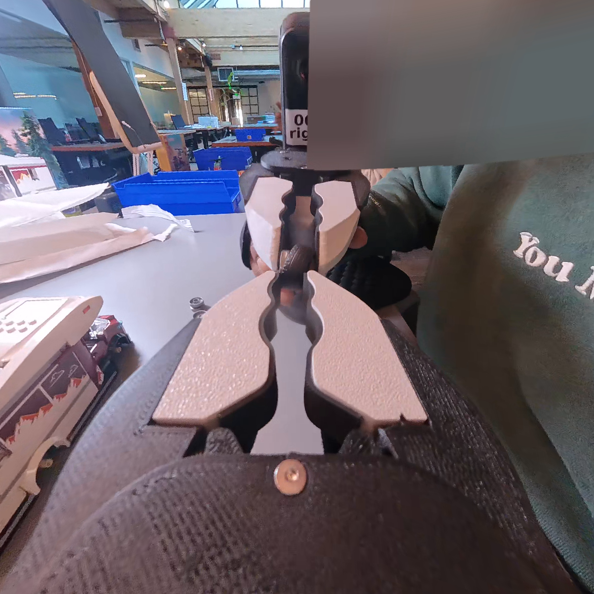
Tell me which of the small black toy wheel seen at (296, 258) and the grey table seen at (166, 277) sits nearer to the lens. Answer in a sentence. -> In the depth comparison of the small black toy wheel seen at (296, 258) and the grey table seen at (166, 277), the closer one is the small black toy wheel.
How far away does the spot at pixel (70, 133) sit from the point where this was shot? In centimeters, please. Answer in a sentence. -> In camera coordinates, the spot at pixel (70, 133) has a depth of 352.2 centimeters.
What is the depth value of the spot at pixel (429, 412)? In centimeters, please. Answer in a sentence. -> From the lens, the spot at pixel (429, 412) is about 6.6 centimeters away.
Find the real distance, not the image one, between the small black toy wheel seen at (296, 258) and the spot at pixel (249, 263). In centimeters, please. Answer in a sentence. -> The distance of the small black toy wheel seen at (296, 258) from the spot at pixel (249, 263) is about 12.9 centimeters.
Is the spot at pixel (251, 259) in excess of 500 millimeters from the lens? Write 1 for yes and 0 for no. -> 0
